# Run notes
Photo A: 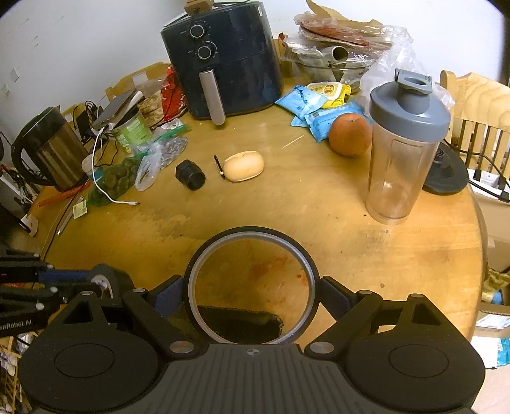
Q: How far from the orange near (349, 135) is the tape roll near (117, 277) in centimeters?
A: 37.8 centimeters.
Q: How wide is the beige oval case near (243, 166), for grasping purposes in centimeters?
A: 4.8 centimeters.
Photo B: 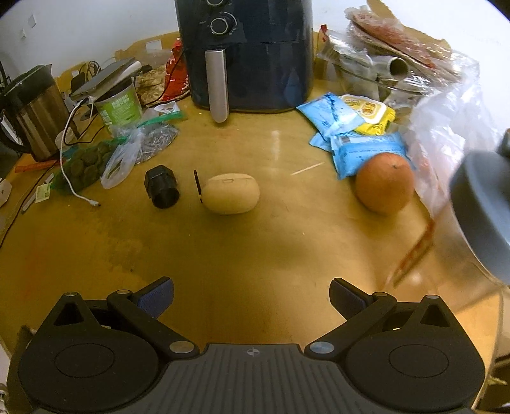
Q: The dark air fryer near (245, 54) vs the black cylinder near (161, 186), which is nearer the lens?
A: The black cylinder.
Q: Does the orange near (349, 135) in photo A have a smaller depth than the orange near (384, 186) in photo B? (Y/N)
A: N.
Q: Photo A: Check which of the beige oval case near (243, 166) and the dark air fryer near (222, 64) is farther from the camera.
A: The dark air fryer.
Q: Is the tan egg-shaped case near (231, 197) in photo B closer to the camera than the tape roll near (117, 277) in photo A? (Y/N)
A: N.
